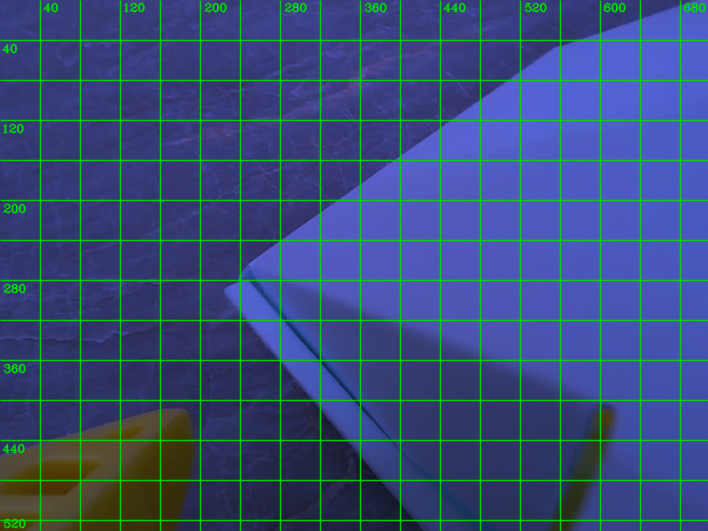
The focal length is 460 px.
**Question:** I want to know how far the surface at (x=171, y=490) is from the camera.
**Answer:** 8.4 centimetres.

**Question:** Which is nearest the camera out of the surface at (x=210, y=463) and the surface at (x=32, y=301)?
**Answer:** The surface at (x=210, y=463).

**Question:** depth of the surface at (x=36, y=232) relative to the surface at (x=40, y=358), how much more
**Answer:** 3.4 centimetres.

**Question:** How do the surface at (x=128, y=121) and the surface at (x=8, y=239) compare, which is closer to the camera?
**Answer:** The surface at (x=8, y=239).

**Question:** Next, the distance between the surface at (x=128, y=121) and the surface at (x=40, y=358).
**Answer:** 12.9 centimetres.

